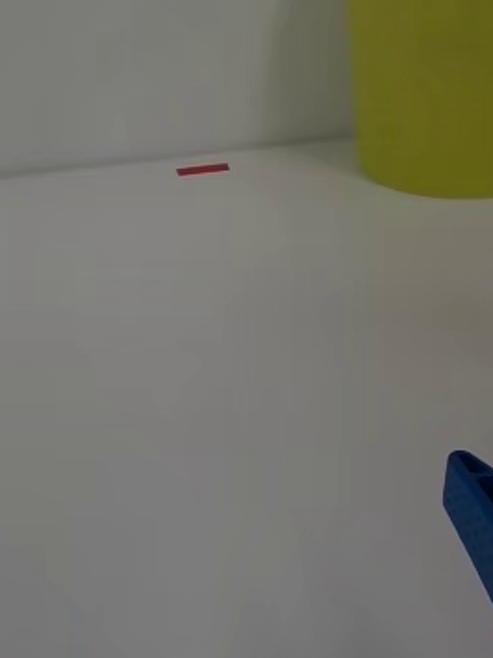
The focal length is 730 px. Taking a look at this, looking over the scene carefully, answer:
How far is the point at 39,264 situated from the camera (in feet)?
1.590

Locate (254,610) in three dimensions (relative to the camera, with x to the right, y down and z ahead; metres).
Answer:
(0.002, 0.096, 0.257)

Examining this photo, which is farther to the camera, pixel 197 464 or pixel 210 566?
pixel 197 464

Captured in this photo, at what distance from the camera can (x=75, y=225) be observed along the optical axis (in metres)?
0.541

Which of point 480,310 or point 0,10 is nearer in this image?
point 480,310

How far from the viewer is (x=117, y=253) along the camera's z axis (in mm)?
497

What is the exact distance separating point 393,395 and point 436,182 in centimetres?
24.8

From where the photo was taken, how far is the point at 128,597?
0.262 metres

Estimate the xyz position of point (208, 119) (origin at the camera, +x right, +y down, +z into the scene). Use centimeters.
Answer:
(-3.4, -18.9, 64.5)

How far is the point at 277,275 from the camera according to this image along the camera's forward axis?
458mm

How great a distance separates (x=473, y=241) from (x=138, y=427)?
268mm

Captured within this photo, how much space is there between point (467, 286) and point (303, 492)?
0.195m

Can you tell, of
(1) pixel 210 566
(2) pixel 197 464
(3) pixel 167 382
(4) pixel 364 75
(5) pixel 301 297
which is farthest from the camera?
(4) pixel 364 75

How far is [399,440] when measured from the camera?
0.327m

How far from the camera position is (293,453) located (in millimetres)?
323

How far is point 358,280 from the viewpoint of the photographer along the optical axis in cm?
44.9

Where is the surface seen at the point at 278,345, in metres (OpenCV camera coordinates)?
(0.017, 0.008, 0.393)

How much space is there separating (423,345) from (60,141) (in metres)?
0.394

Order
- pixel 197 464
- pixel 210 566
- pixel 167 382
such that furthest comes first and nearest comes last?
pixel 167 382
pixel 197 464
pixel 210 566

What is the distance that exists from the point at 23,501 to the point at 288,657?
0.125m

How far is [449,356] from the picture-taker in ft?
1.241

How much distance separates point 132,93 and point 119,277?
0.232 metres

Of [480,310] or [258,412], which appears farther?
[480,310]
